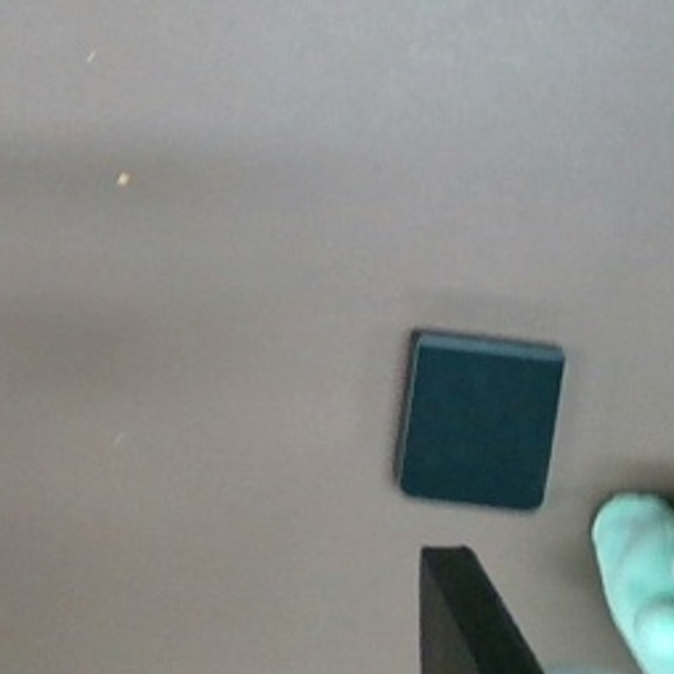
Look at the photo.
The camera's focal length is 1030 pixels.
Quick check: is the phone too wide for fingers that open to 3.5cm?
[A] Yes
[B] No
A
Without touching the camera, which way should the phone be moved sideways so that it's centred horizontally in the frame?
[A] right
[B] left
B
